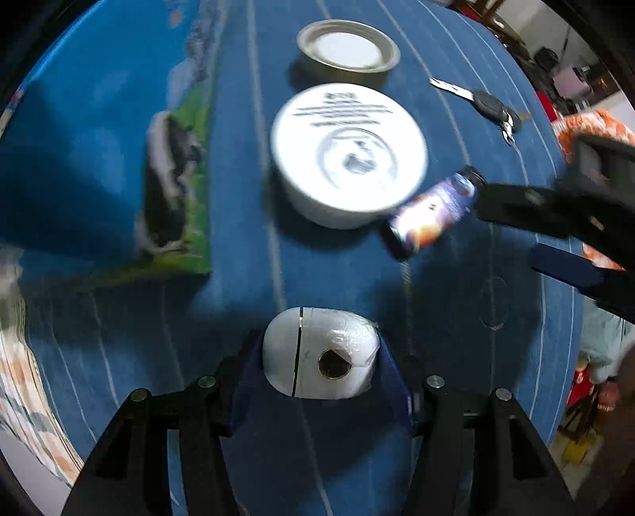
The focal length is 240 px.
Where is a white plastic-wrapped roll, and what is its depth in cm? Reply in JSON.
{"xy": [322, 357], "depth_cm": 9.8}
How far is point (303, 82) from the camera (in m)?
0.13
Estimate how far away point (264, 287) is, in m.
0.13
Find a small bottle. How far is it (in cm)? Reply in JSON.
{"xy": [435, 210], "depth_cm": 12.4}
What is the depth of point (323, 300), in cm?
13.3
